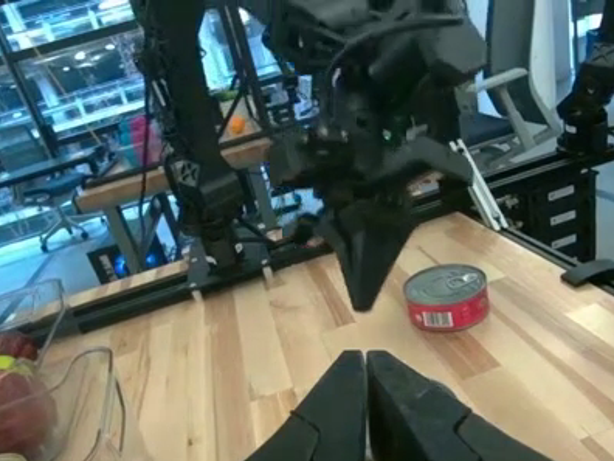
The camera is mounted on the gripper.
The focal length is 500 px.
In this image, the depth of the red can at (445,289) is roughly 51 cm.
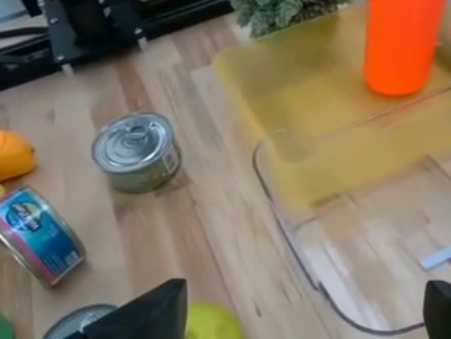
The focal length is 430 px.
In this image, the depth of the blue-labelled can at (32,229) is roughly 33 cm.
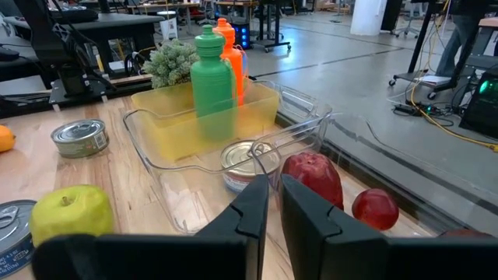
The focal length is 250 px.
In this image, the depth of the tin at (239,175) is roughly 33 cm.
